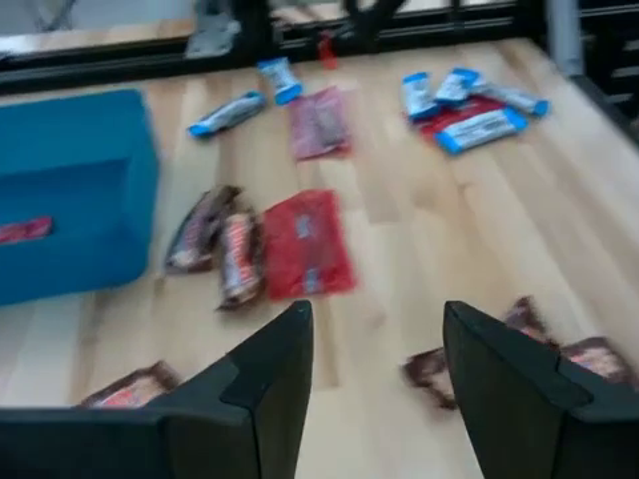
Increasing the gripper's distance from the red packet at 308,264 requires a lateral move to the right.
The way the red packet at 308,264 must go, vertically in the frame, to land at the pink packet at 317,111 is up.
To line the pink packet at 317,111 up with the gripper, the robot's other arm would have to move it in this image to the right.
